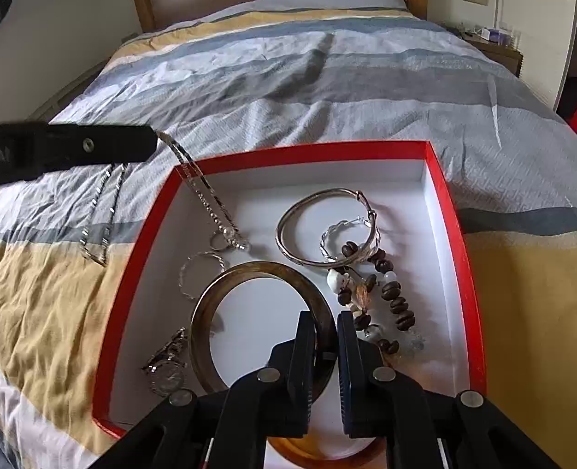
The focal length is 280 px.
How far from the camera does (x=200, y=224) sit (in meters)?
0.224

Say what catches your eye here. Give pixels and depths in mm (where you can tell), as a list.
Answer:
- twisted silver hoop [333,227]
- striped bedspread [319,84]: 358 mm
- brown bead bracelet [393,296]
- brown bangle [222,287]
- thin ring [194,273]
- watch [164,365]: 155 mm

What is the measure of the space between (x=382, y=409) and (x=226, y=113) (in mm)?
357

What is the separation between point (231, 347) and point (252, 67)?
50.3 cm

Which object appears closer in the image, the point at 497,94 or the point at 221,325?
the point at 221,325

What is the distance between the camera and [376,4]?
97.6 cm

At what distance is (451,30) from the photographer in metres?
1.096

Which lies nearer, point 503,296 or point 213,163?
point 503,296

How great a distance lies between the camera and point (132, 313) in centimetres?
16.6

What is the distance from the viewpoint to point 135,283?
0.573ft

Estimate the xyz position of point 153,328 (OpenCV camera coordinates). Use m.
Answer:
(-0.097, 0.064, 0.177)

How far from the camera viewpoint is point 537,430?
76 millimetres

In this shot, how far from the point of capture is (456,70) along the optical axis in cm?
34.9

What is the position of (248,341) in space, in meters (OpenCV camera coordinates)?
(-0.025, 0.062, 0.159)

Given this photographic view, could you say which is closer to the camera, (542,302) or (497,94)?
(542,302)

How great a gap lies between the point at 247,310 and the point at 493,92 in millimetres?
408

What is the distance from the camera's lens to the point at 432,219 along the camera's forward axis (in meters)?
0.175

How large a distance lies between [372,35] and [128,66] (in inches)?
46.18
